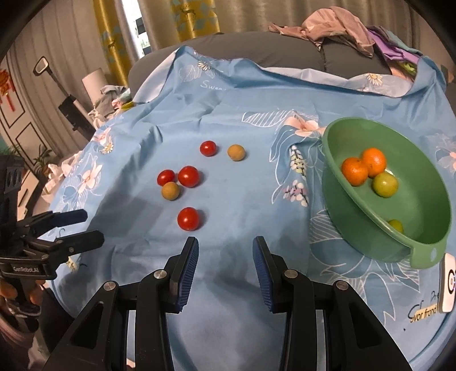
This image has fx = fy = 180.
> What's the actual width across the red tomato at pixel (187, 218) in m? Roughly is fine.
0.03 metres
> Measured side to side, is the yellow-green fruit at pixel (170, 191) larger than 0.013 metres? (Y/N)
Y
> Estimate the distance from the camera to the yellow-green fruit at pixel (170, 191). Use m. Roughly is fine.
0.23 metres
